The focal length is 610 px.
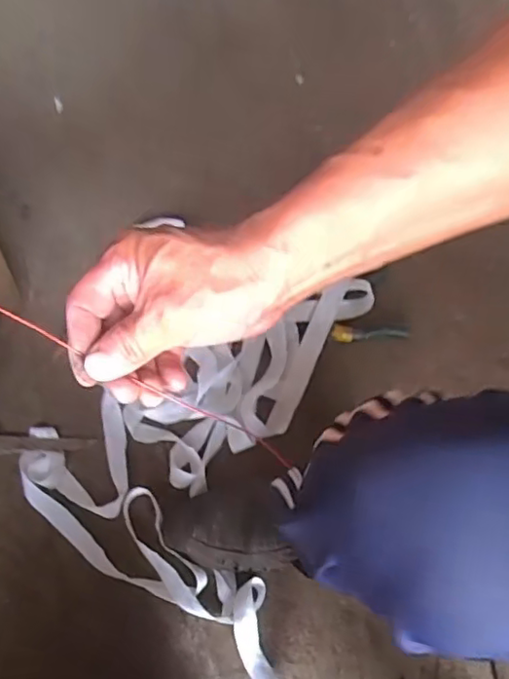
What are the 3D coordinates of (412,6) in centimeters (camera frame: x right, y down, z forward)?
(22.1, -47.6, 110.1)

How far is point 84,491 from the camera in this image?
2.228ft

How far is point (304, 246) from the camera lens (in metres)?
0.339

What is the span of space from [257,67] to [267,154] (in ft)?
0.438

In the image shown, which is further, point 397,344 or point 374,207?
point 397,344

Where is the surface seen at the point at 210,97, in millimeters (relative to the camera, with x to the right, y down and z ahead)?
(-70, -320, 940)

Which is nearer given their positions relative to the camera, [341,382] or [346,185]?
[346,185]

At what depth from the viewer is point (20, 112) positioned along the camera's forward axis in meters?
0.939

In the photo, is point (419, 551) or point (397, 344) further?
point (397, 344)

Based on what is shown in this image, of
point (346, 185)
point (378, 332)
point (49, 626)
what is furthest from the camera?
point (378, 332)

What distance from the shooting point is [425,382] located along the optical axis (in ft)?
2.713

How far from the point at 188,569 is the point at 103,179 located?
53.7cm

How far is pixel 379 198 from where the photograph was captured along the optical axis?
0.340 metres

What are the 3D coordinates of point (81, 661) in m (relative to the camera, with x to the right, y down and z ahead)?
(-0.189, 0.355, 0.598)

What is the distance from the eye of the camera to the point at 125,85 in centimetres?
90.9

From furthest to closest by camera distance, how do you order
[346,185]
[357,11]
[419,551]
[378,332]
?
[357,11]
[378,332]
[346,185]
[419,551]

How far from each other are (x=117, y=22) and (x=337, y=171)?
35.51 inches

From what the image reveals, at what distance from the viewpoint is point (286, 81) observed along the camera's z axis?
100.1 centimetres

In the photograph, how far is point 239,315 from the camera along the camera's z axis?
0.332m

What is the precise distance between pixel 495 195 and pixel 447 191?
0.027 m

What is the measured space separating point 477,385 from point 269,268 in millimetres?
577

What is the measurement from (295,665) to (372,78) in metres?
0.837

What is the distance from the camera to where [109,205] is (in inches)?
33.99
